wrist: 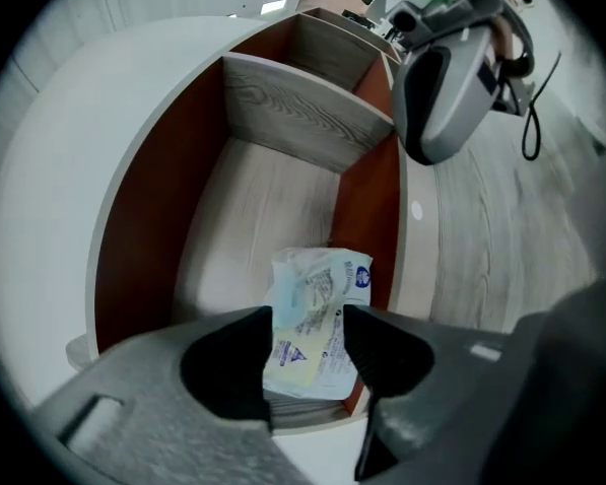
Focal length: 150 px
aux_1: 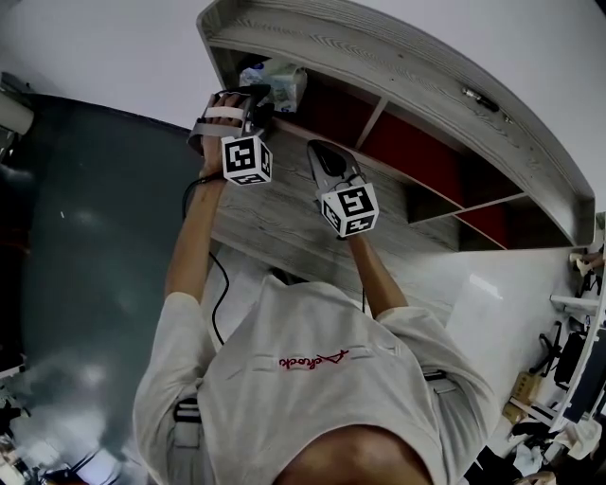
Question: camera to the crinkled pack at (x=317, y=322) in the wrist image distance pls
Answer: 10.6 centimeters

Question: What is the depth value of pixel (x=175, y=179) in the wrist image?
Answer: 12.3 centimeters

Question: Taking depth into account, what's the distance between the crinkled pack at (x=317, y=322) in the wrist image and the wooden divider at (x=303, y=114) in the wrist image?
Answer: 21.7 centimeters

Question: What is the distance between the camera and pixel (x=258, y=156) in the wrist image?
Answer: 21.3 centimeters

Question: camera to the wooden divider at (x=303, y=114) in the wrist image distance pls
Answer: 14.9 centimeters

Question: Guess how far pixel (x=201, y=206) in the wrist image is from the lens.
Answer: 18.7 centimeters

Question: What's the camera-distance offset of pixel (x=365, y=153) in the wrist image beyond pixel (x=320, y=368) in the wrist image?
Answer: 8.9 centimeters

